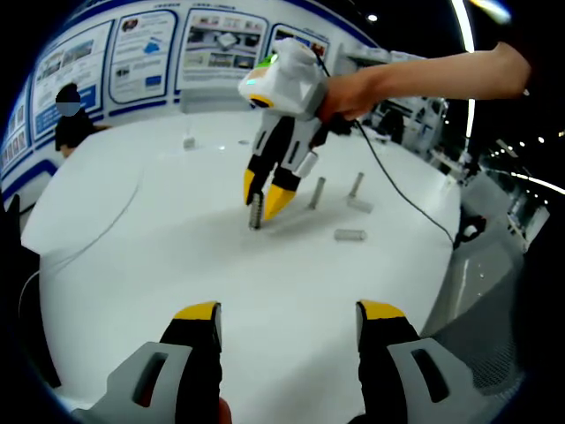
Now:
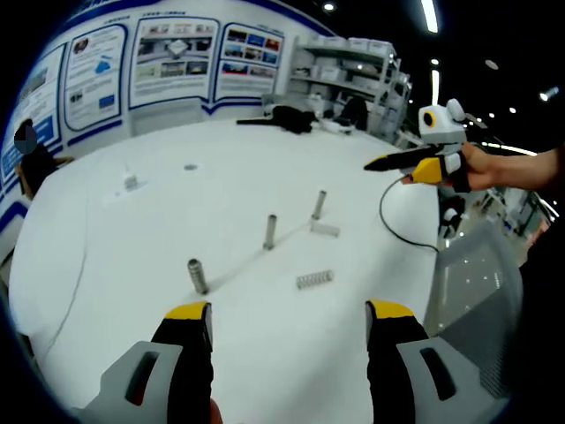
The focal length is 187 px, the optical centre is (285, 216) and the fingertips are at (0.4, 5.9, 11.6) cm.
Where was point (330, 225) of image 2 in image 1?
[366, 202]
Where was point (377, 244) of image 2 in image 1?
[403, 226]
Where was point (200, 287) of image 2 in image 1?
[255, 220]
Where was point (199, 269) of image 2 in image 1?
[261, 203]
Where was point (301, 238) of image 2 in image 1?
[340, 206]
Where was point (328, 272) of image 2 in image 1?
[362, 232]
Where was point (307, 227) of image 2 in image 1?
[345, 201]
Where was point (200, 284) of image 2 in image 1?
[257, 217]
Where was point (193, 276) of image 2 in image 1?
[255, 205]
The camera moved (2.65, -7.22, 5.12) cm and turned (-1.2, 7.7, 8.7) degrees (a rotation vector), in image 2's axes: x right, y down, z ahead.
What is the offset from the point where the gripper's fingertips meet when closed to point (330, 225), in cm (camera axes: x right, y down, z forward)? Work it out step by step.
Match in image 1: (366, 202)
Lens distortion: small
With the camera's turn undone = (366, 202) rotated by (1.2, -7.7, -8.7) degrees = (335, 189)
Shift in y = 189 − 225 = -36 px
Pixels from centre = 189 − 216 = -27 px
Depth = (focal length × move down − pixels from centre × move ahead) ÷ shift = (187 × (-7.22) − (-27) × 5.12) ÷ (-36) = (-1350.14 − (-138.24)) ÷ (-36) = -1211.9 ÷ (-36) = 33.7 cm
Right of the camera ≈ 8.2 cm
Down from the camera ≈ 1.8 cm
From the fingertips = (right, down, depth) − fingertips = (8.2, 1.8, 33.7) − (0.4, 5.9, 11.6) = (7.8, -4.1, 22.1) cm
Is that point where the fingertips would close? no
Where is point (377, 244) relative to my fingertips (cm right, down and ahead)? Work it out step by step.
Match in image 1: (403, 226)
Lens distortion: too large to triangulate
Depth by eye ≈ 32.4 cm
Right of the camera ≈ 17.4 cm
Down from the camera ≈ 5.4 cm
From the fingertips = (right, down, depth) − fingertips = (17.4, 5.4, 32.4) − (0.4, 5.9, 11.6) = (17.0, -0.5, 20.8) cm
Is that point where the fingertips would close? no
